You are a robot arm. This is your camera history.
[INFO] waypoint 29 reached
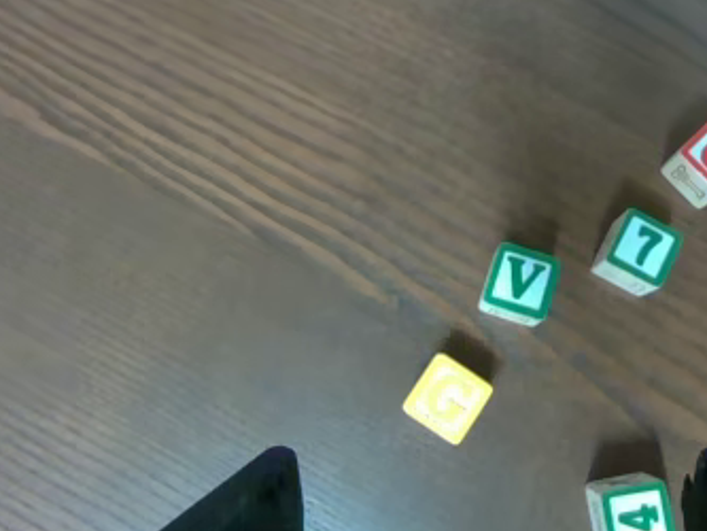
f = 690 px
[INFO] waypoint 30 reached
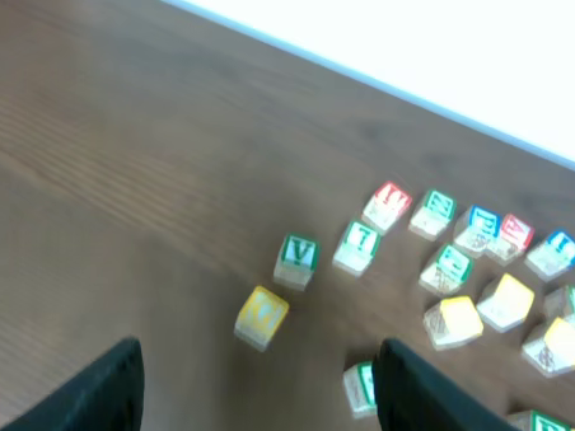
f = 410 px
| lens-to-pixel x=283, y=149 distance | 18 inches |
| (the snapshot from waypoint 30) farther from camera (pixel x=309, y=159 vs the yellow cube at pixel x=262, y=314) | pixel x=309, y=159 |
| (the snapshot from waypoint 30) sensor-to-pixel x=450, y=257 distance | 15 inches |
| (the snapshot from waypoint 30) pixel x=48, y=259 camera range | 13 inches |
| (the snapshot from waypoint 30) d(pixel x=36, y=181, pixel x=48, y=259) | 3 inches |
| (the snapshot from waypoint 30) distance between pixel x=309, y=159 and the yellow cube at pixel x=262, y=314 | 8 inches |
